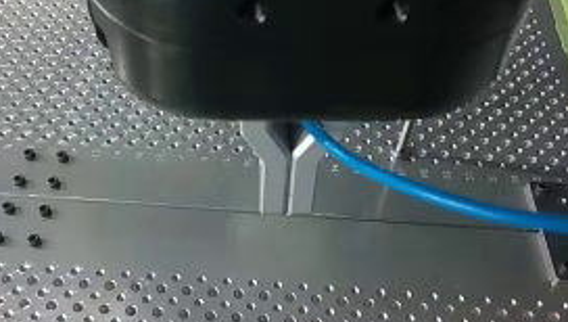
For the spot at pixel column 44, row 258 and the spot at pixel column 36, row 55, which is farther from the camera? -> the spot at pixel column 36, row 55
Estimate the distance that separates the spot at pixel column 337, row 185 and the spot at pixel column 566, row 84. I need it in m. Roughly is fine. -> about 0.28 m
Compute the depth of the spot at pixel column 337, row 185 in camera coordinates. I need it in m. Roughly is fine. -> about 0.57 m
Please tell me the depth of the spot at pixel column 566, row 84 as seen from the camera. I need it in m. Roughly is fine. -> about 0.68 m
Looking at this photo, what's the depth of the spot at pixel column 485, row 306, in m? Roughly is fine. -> about 0.50 m
